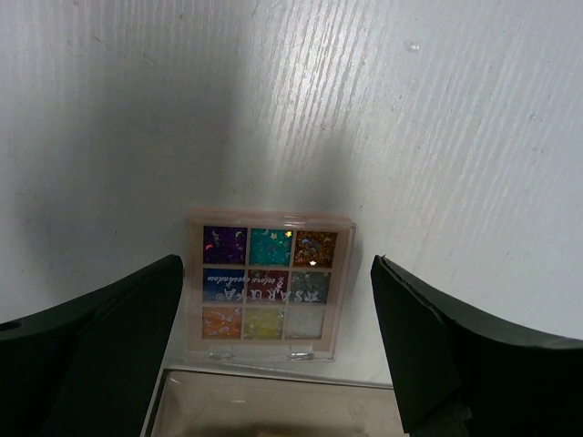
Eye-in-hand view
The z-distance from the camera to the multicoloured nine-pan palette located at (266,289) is 16 centimeters.
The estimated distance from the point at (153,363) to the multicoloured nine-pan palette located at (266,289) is 6 centimeters.
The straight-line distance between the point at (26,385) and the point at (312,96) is 12 centimeters.
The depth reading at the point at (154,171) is 14 centimeters.
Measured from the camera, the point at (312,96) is 14 centimeters away.
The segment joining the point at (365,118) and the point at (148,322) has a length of 11 centimeters.
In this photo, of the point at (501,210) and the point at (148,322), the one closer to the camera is the point at (148,322).
